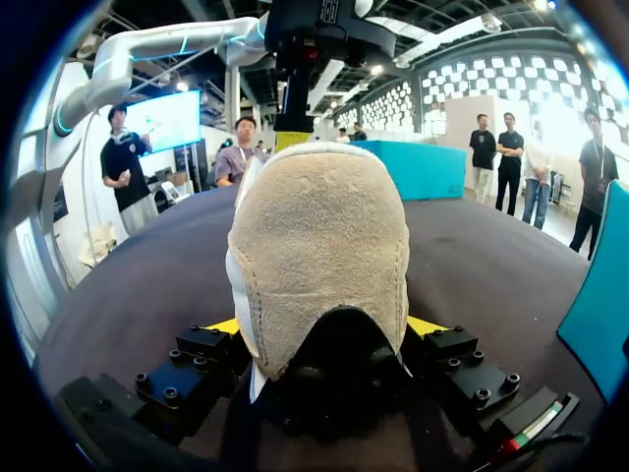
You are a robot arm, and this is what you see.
The distance from the surface at (323, 274) to the surface at (206, 175) is 5246 mm.
A string stretched from the surface at (218, 117) to the surface at (433, 173) would measure 6688 mm.
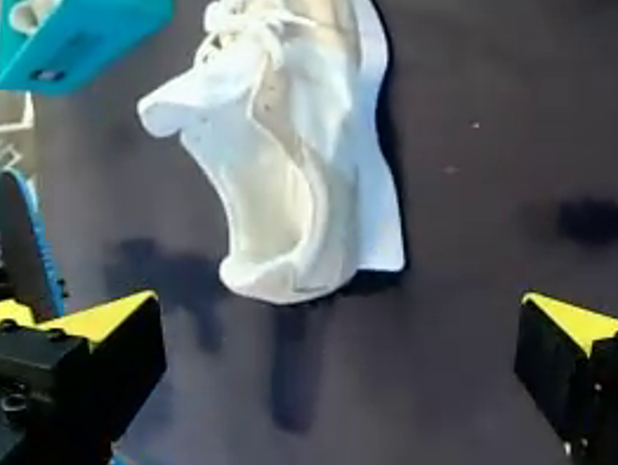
The distance from the surface at (140, 175) to the surface at (416, 194) is 390 mm.
A string stretched from the surface at (109, 34) to the surface at (480, 112) would measure 462 mm.
